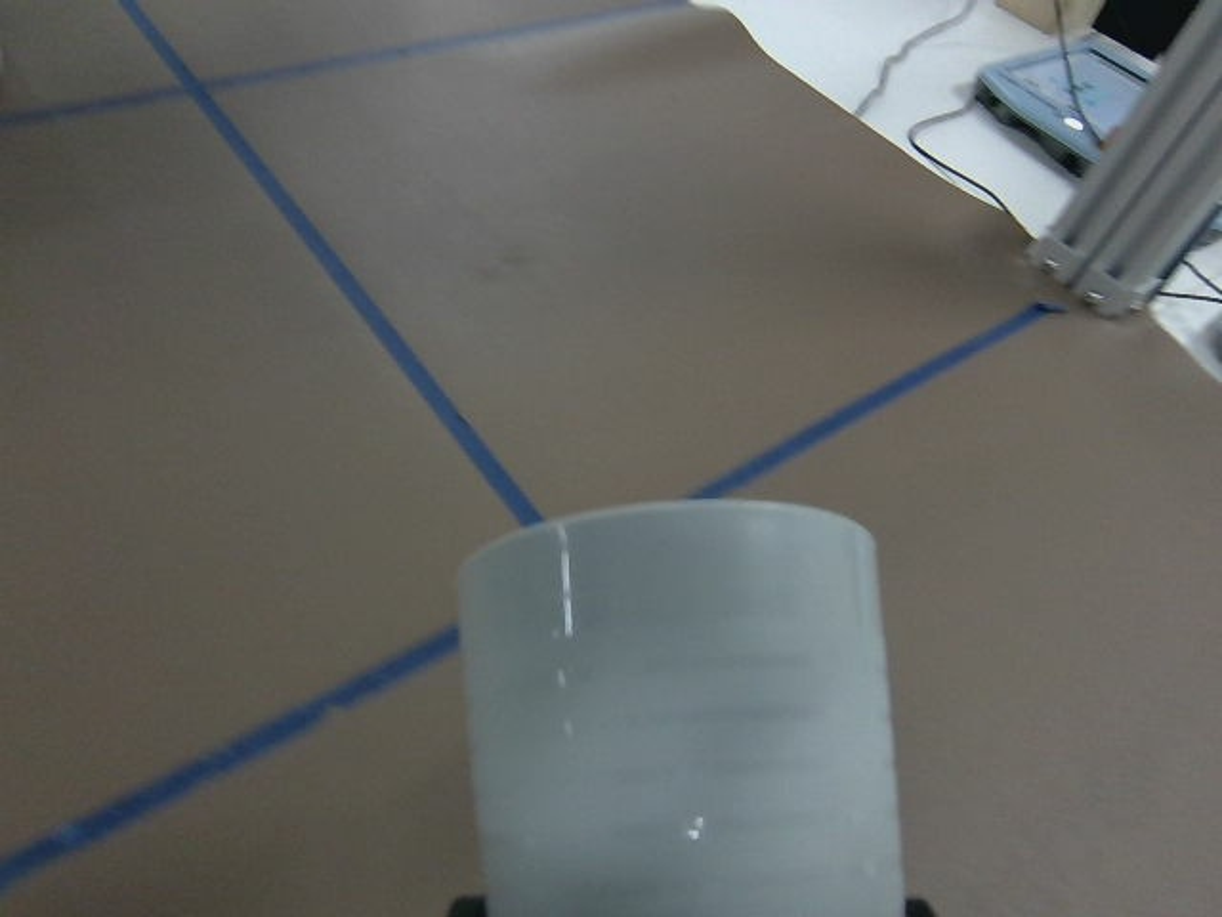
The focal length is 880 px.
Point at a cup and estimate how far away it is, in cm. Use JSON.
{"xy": [676, 660], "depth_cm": 10.8}
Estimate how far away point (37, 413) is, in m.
0.333
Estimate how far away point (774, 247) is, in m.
0.499
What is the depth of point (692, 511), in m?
0.114
